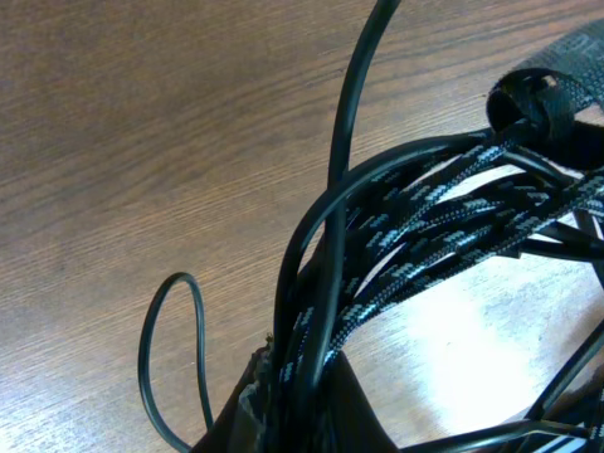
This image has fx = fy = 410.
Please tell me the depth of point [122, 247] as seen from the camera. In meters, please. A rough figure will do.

I'd estimate 0.24 m.

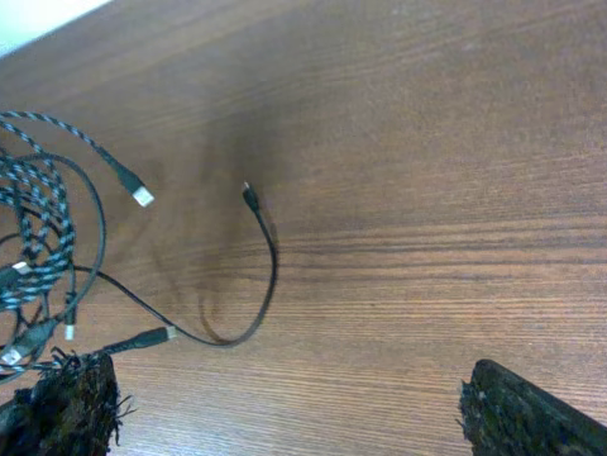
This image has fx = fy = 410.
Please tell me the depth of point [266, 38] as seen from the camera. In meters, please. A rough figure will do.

I'd estimate 0.41 m.

